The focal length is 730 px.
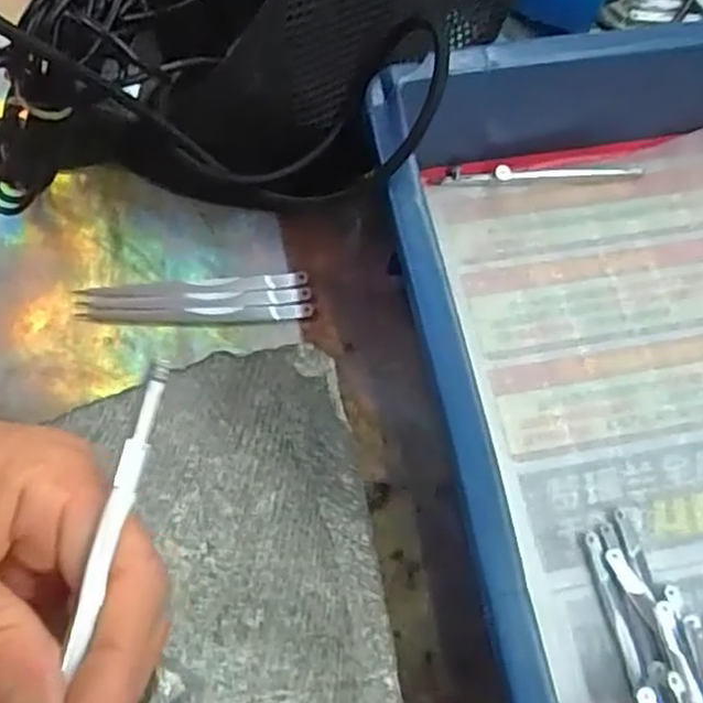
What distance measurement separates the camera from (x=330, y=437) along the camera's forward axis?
0.27 meters

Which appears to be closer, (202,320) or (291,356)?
(291,356)

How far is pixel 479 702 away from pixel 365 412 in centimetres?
13.0

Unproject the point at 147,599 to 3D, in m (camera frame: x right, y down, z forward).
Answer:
(-0.048, 0.059, 0.169)

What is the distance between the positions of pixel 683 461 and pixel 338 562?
6.94 inches

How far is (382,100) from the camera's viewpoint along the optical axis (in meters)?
0.30

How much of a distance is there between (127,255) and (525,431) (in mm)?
203

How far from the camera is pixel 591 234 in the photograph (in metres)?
0.37

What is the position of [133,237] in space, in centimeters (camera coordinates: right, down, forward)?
(-10.6, -5.5, 34.9)

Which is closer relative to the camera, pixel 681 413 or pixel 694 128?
pixel 681 413

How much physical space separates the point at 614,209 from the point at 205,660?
0.939 feet

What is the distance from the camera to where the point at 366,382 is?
13.61 inches

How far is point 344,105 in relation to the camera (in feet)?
1.04

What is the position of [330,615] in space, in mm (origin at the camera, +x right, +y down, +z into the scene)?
(-8, 91, 252)

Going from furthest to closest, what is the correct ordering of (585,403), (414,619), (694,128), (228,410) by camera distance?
(694,128) > (585,403) > (414,619) > (228,410)

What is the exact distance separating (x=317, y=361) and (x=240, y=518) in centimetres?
6.6

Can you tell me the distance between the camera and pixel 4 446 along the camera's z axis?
0.18 metres

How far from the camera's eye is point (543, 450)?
334mm

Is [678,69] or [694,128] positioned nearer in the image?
[678,69]

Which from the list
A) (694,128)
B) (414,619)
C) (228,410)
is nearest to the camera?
(228,410)

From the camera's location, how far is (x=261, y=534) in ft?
0.85

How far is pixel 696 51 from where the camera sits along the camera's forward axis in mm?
337
